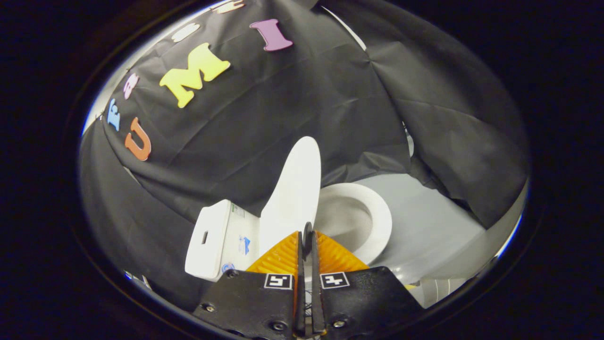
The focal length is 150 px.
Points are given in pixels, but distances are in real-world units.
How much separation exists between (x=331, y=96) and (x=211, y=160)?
86.1 centimetres

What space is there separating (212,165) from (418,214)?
1.254 meters

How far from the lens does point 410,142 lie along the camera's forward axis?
74.9 centimetres

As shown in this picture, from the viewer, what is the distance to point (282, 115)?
0.779m

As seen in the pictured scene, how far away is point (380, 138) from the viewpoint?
0.798 metres

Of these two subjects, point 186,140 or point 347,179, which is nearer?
point 186,140

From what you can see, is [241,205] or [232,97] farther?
[241,205]

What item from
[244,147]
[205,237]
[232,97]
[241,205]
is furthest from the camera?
[241,205]

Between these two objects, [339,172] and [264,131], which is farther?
[339,172]

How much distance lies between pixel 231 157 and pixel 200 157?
22.7cm

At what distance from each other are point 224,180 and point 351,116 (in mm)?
964

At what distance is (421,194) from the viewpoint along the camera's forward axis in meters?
0.630

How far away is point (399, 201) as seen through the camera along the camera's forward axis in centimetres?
68.7

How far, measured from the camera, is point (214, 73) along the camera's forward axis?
50.0 cm

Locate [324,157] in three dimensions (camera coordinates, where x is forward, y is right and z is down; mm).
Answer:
(1020, 125, -116)

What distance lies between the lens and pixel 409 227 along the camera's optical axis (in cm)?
55.0

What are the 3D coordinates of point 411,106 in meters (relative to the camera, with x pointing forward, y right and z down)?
(0.468, 0.444, -0.316)

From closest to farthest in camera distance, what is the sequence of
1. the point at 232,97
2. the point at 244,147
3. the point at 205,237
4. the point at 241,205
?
the point at 205,237 < the point at 232,97 < the point at 244,147 < the point at 241,205

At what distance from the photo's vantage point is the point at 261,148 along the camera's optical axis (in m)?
0.884

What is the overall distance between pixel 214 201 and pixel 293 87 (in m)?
1.139

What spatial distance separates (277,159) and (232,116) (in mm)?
425

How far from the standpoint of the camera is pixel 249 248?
0.462m

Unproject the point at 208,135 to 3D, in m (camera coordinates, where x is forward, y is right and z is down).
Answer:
(0.737, -0.575, -0.245)
